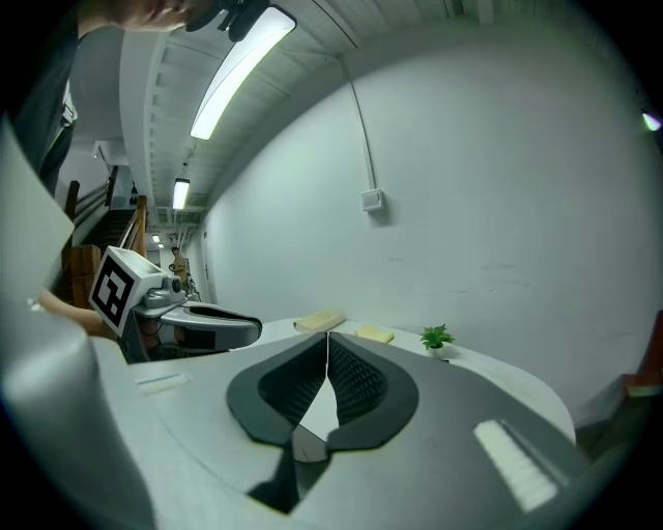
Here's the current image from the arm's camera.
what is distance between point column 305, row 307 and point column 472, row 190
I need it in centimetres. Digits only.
108.6
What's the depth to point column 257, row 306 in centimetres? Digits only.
145.3
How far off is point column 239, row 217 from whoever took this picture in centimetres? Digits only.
155.4
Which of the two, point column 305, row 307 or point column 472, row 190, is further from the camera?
point column 305, row 307
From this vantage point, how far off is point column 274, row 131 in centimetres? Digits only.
111.9
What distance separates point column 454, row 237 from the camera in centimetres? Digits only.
50.6
